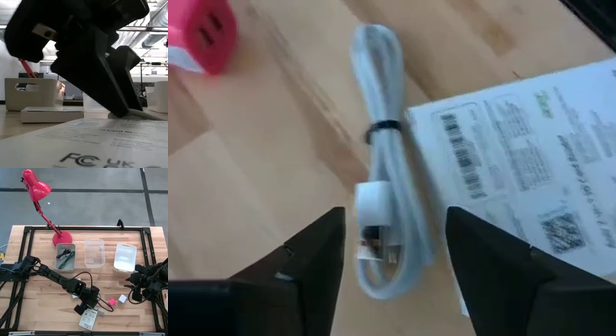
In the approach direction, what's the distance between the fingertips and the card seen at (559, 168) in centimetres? 1.8 cm.
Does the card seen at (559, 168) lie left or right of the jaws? Right.
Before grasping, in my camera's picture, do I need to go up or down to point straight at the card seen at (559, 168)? Up.
